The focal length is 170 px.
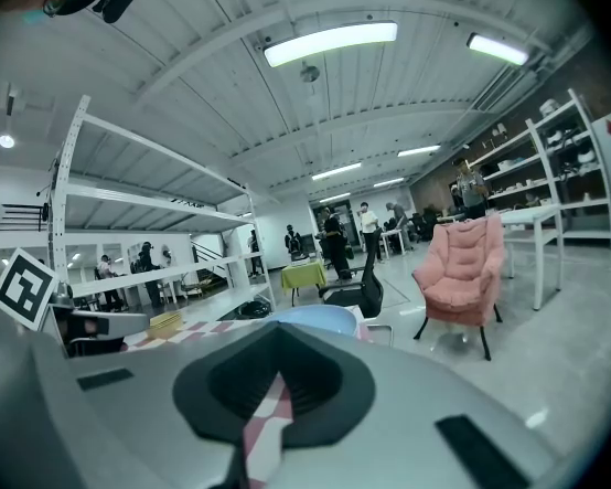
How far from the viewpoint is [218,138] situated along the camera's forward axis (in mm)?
2097

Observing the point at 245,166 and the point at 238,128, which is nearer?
the point at 238,128

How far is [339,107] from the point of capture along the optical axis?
7.064ft

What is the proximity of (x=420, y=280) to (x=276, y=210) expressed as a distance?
5.122 metres

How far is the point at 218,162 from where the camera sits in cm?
236.9

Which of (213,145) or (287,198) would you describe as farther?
(287,198)

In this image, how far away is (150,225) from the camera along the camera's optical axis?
1.049 m

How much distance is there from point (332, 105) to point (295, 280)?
2.795m

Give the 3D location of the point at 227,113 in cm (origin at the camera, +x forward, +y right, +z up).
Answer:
(169.3, -96.9, 174.3)

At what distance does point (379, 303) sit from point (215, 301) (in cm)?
147.2

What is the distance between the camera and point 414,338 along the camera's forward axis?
121.6 cm

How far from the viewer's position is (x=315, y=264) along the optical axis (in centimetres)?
262.4

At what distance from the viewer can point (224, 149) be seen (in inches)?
94.61

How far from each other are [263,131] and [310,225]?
3.555 m

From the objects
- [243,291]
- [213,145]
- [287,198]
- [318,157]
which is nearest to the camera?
[243,291]

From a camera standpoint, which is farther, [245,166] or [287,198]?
[287,198]

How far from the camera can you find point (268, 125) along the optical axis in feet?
7.209

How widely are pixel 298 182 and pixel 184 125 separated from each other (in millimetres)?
3305

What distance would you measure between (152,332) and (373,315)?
126.8 centimetres

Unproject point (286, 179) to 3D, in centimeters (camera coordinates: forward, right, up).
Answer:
(441.1, -51.0, 181.0)

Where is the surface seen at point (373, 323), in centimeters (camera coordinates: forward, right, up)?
(165.8, 74.0, -84.2)

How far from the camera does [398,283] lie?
259.8cm

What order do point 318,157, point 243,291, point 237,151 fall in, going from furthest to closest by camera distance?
point 318,157
point 237,151
point 243,291
